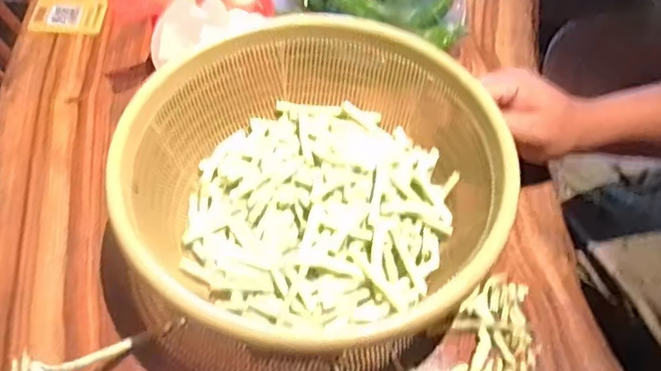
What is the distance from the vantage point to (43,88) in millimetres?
677

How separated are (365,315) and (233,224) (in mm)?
149

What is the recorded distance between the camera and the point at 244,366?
0.501m

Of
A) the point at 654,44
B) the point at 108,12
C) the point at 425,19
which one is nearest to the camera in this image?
the point at 425,19

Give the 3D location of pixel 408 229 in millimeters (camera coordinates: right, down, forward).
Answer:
(70, 40, 545)

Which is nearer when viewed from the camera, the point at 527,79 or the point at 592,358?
the point at 592,358

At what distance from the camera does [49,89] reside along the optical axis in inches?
26.69

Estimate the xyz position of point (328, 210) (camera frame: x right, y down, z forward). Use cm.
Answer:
(-0.2, 2.2, 52.3)

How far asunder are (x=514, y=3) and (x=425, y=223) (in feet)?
1.294

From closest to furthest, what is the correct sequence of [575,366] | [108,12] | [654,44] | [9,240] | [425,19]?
1. [575,366]
2. [9,240]
3. [425,19]
4. [108,12]
5. [654,44]

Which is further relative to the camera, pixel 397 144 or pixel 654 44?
pixel 654 44

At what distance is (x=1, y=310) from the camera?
0.521 metres

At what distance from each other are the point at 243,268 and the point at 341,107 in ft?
0.690

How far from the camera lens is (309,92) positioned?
62.7cm

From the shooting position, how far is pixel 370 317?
48.8 centimetres

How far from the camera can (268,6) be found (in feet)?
2.281

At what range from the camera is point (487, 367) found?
0.498 metres

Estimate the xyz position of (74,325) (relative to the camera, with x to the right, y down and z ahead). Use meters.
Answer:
(-0.223, 0.121, 0.512)

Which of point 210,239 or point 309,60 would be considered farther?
point 309,60

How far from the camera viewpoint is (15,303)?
52.6cm

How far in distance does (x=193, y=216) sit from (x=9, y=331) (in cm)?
18.6

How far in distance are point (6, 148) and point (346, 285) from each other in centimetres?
39.5

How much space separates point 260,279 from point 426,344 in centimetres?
15.3
